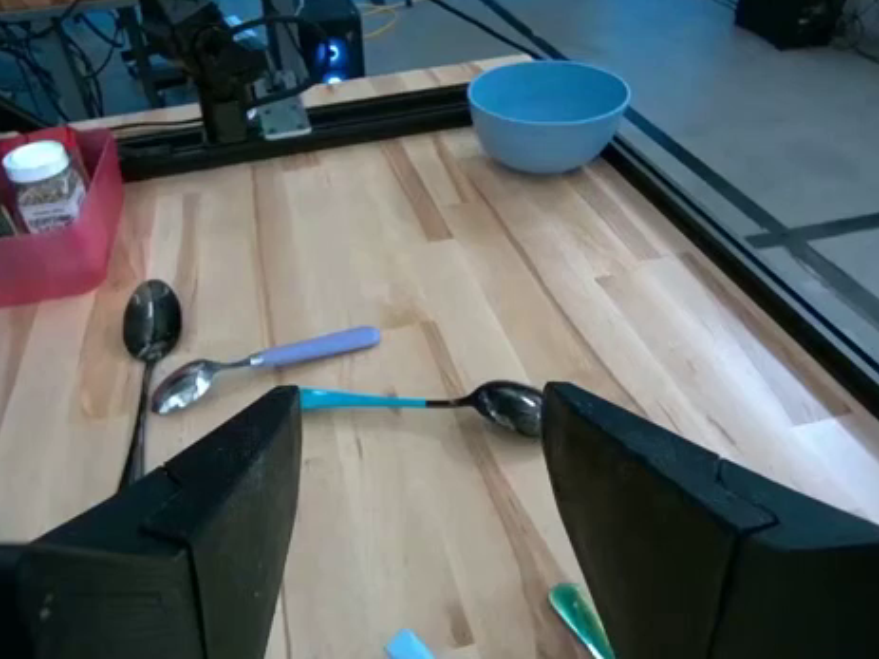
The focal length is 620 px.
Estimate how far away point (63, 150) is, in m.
0.48
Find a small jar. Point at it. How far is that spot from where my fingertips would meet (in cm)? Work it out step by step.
Where the fingertips would meet: at (436, 419), depth: about 10.9 cm
Small jar: at (44, 175), depth: about 46.7 cm
Ahead = object depth - fingertip depth = 46.7 - 10.9 = 35.8 cm
Right of the fingertips: about -26.2 cm
Down from the fingertips: about -12.3 cm
Straight-line distance = sqrt(ahead^2 + right^2 + down^2) = sqrt(35.8^2 + (-26.2)^2 + (-12.3)^2) = 46.0 cm
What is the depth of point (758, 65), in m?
2.89
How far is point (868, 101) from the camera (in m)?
2.54
